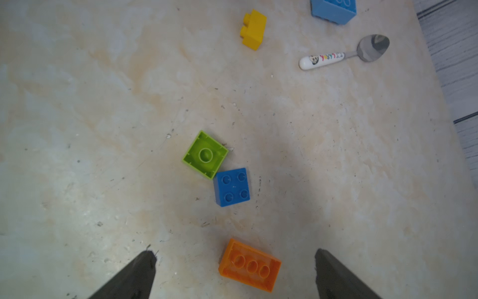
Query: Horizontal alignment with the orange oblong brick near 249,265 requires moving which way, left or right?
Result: right
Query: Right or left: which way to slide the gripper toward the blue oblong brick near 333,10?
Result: right
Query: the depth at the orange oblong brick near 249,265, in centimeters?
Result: 17.4 cm
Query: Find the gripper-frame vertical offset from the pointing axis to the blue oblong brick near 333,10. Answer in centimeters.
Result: 15.5 cm up
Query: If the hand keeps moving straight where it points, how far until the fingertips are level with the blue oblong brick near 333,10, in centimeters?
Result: 22.7 cm
